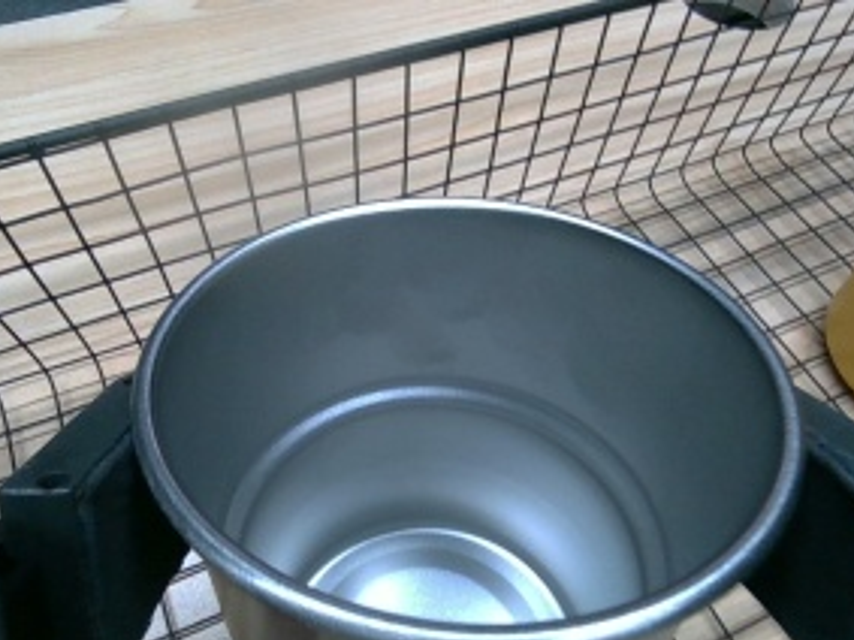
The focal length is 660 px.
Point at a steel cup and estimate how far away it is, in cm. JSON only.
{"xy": [463, 454], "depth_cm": 12.4}
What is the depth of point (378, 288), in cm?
10.2
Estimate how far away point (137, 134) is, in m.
0.230
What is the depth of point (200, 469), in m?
0.086
